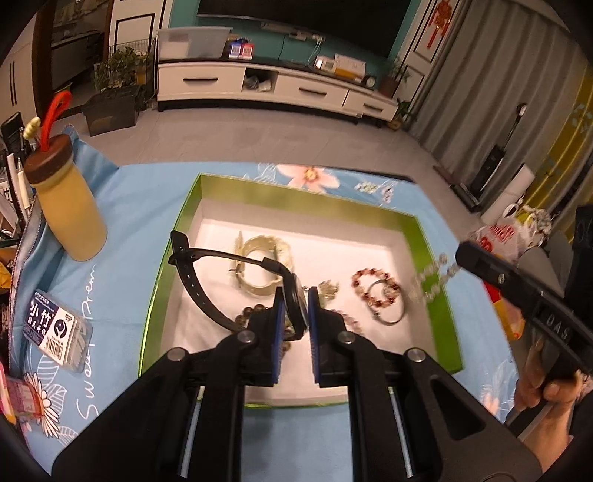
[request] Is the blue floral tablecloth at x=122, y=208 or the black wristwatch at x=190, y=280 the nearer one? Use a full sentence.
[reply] For the blue floral tablecloth at x=122, y=208 versus the black wristwatch at x=190, y=280, closer to the camera is the black wristwatch.
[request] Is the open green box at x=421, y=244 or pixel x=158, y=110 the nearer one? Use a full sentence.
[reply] For the open green box at x=421, y=244 versus pixel x=158, y=110, closer to the camera is the open green box at x=421, y=244.
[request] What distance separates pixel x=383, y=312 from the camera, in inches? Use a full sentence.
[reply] The z-distance from the camera to pixel x=383, y=312 is 10.0 inches.
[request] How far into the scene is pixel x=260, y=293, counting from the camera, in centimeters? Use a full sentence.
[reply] Along the camera's viewing axis, pixel x=260, y=293 is 21.7 centimeters out.
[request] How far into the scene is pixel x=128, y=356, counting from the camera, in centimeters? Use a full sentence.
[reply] The distance from the camera to pixel x=128, y=356 is 14.9 centimeters.
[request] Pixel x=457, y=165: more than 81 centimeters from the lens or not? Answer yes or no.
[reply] yes
